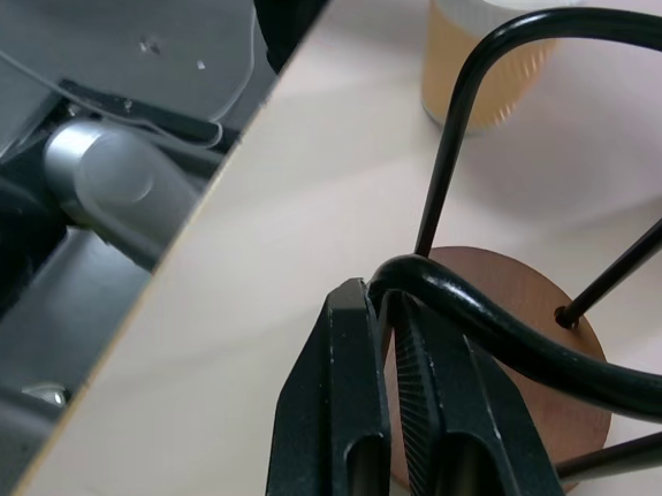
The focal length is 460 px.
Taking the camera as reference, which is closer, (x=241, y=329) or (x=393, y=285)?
(x=393, y=285)

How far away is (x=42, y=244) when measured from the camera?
14.55 inches

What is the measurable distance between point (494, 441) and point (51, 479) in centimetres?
19.7

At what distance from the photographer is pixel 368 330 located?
7.5 centimetres

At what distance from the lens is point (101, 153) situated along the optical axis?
1.237 feet

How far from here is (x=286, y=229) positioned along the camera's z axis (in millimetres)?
234

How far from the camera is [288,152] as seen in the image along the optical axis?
0.257 meters

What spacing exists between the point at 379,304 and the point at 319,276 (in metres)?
0.133

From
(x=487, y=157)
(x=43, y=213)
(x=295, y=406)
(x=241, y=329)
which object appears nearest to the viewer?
(x=295, y=406)

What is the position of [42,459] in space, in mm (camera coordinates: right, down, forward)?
(-120, 88, 187)

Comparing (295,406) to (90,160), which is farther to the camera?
(90,160)

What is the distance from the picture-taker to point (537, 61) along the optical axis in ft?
0.711

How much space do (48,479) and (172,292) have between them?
89 millimetres

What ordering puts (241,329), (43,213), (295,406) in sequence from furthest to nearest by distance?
(43,213), (241,329), (295,406)

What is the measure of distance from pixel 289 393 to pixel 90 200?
36.7 centimetres

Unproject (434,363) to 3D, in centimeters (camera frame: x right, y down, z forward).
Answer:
(1.6, 1.7, 6.8)

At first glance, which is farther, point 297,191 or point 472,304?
point 297,191

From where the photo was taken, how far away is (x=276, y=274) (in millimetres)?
223

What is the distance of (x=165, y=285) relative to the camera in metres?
0.220

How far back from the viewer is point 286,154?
256 millimetres

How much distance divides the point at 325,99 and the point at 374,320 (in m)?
0.222

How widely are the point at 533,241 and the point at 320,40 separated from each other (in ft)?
0.607

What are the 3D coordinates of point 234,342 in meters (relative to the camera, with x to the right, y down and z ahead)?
(-0.044, 0.043, 0.208)
